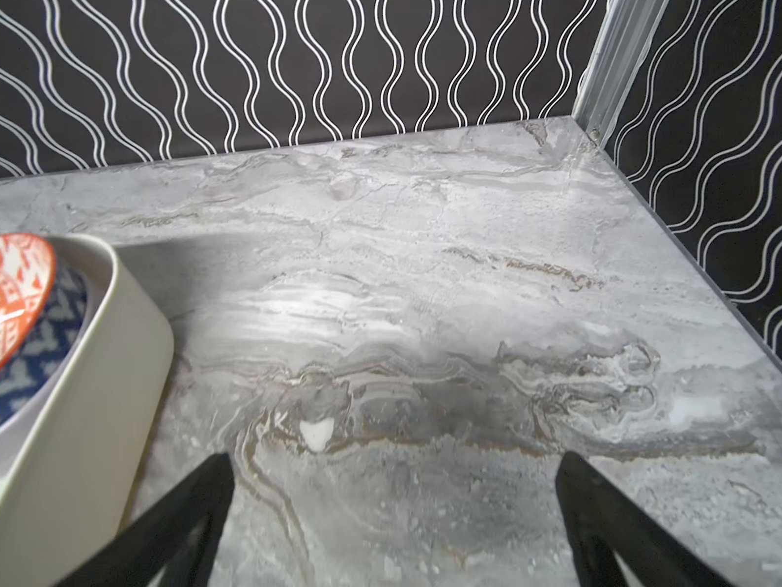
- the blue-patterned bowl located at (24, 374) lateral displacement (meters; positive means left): +0.164
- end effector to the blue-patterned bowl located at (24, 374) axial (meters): 0.055
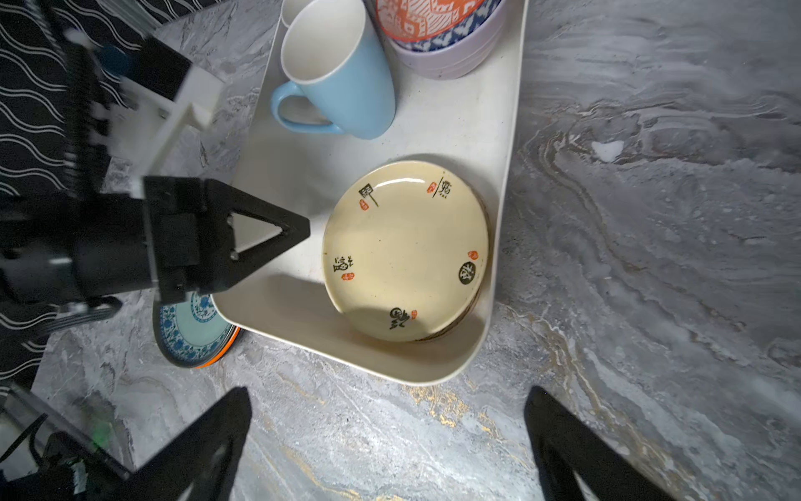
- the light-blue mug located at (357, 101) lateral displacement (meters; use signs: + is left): +0.023
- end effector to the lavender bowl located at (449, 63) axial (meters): 0.222
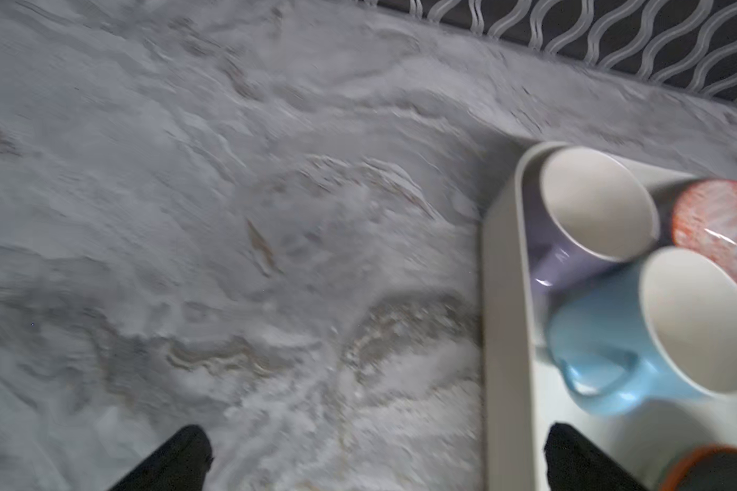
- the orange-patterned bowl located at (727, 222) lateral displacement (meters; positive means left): -0.292
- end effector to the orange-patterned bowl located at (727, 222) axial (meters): 0.206
